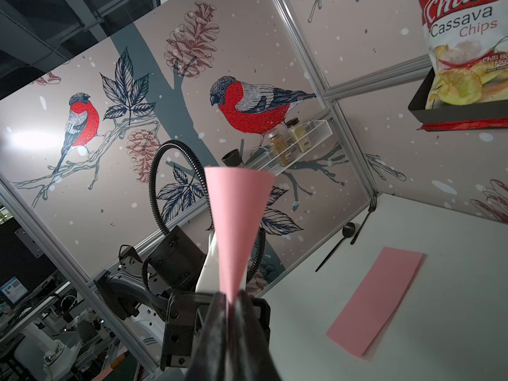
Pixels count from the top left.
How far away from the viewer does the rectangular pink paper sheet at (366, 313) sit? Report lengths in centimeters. 58.0 cm
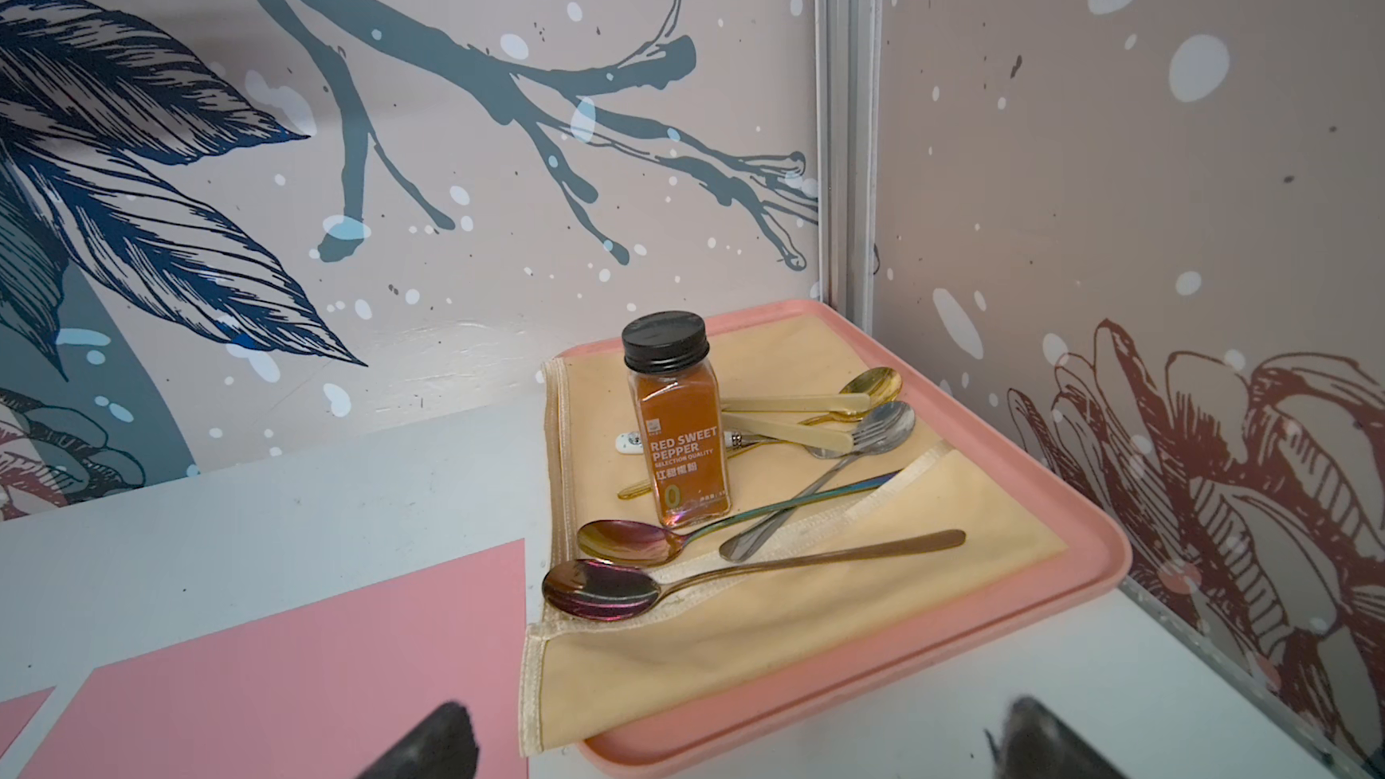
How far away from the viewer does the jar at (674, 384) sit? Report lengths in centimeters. 26.0 cm
